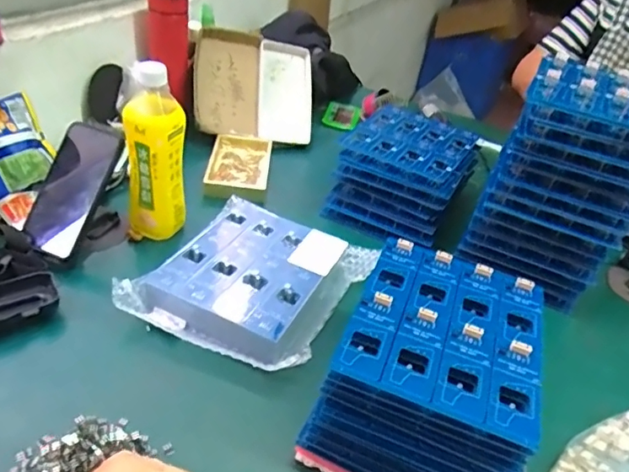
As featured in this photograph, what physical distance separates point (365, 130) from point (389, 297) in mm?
397

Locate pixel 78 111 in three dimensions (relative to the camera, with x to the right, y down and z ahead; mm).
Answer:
(-409, -216, 890)

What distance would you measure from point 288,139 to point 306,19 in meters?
0.349

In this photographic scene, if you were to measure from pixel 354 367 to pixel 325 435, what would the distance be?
7.5 cm

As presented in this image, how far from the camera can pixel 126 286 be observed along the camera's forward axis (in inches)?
21.64

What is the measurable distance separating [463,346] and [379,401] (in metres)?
0.089

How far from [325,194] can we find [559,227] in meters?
0.344

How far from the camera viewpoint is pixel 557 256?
2.165ft

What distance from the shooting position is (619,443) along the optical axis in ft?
1.666

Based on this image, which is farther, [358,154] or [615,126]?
[358,154]

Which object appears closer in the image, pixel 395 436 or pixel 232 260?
pixel 395 436

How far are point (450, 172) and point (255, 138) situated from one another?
384mm

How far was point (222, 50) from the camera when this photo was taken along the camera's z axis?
3.087ft

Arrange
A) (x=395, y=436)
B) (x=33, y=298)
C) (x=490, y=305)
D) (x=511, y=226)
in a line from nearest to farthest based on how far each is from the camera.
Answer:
(x=395, y=436), (x=490, y=305), (x=33, y=298), (x=511, y=226)

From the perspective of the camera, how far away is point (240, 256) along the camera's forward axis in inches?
24.16

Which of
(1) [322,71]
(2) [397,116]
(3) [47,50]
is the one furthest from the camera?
(1) [322,71]

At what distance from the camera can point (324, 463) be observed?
1.468 feet

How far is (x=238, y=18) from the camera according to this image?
1181mm

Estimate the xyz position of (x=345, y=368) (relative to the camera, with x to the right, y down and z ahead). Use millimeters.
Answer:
(24, 105, 404)

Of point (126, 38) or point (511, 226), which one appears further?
point (126, 38)

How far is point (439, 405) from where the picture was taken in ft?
1.268

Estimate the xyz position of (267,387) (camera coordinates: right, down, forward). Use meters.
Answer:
(-0.047, 0.151, 0.511)

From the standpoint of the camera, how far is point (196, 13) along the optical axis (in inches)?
39.84
